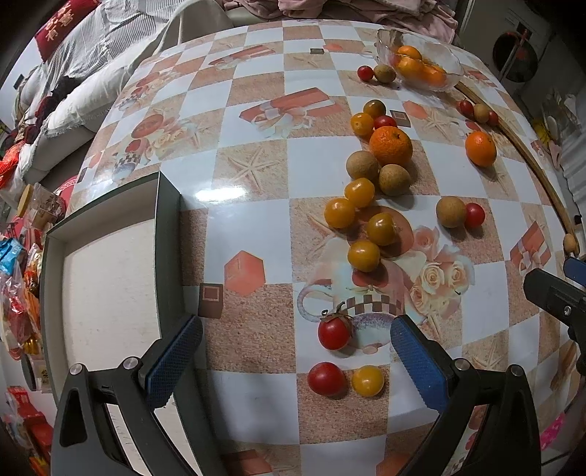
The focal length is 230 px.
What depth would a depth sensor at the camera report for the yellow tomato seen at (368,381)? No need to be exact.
12 cm
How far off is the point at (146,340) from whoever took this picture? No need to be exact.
14 cm
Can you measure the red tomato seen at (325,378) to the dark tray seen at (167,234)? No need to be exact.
15 cm
